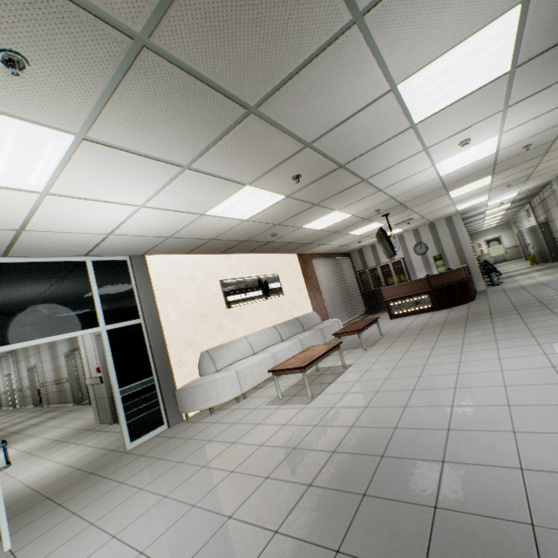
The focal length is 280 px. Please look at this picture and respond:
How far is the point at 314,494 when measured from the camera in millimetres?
2297

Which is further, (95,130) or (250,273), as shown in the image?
(250,273)

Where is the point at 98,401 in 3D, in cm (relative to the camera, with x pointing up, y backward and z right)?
(-304, -691, -448)

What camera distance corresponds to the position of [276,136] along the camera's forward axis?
2945 mm

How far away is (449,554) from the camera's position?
60.3 inches

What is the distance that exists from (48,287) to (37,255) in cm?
51

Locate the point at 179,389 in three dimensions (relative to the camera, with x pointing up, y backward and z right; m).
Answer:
(-2.07, -5.24, -1.88)

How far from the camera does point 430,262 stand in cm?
1238

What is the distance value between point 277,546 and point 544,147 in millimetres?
8375

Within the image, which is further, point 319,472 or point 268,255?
point 268,255

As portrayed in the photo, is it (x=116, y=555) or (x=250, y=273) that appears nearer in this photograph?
(x=116, y=555)

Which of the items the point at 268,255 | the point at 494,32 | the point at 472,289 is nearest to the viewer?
the point at 494,32

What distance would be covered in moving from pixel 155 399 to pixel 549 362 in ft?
19.5

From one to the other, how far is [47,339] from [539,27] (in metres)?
6.70

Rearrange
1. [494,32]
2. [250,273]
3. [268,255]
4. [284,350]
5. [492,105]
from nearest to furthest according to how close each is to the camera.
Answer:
[494,32]
[492,105]
[284,350]
[250,273]
[268,255]

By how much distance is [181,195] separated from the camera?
11.9 feet

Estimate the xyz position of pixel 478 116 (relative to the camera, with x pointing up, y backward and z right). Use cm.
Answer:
(218, -375, 268)

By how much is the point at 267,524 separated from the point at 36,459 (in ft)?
19.6

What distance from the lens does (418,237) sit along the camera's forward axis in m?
12.6

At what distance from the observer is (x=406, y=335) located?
7.11 metres

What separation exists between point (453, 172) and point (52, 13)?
6.64 m

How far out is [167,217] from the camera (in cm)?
416

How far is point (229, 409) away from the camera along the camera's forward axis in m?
5.16
